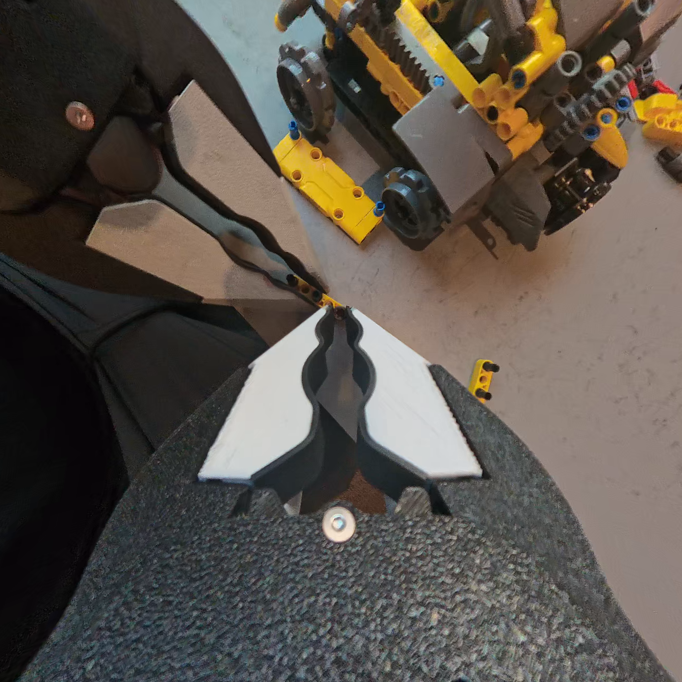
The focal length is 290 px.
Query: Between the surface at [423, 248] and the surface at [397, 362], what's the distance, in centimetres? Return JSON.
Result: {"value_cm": 10.2}
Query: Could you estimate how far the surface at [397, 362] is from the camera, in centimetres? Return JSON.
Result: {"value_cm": 9.9}
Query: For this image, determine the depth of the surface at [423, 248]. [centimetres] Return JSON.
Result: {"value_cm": 17.3}
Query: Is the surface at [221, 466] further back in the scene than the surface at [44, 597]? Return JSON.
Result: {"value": false}
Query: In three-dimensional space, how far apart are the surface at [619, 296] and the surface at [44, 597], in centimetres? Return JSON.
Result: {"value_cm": 42.9}
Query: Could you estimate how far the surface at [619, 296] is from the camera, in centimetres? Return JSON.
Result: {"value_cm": 17.6}
